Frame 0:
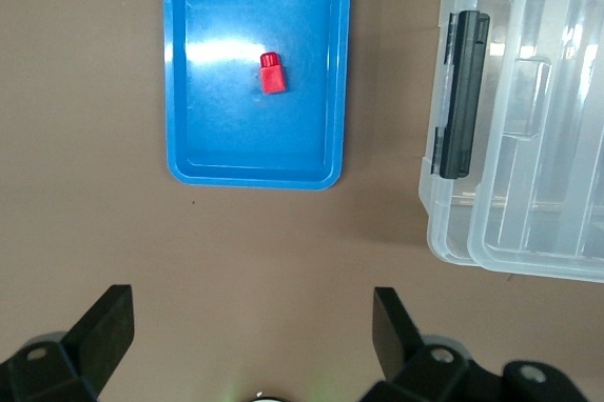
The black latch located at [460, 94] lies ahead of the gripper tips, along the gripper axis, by 11.0 inches.
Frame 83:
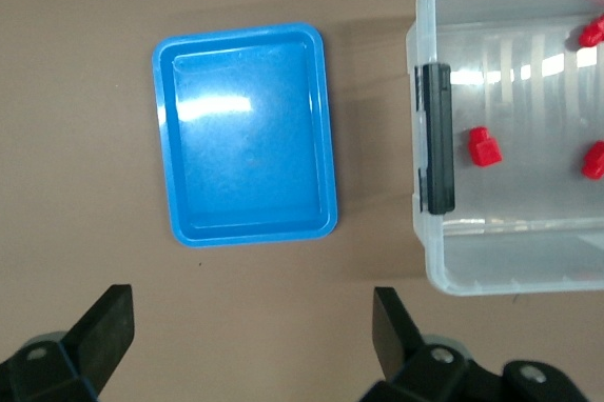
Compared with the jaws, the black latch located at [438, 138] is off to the right.
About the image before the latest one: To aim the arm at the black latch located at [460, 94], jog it 8.0 inches to the right and 4.1 inches up.
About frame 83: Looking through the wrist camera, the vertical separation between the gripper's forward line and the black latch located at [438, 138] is 2.2 inches up.
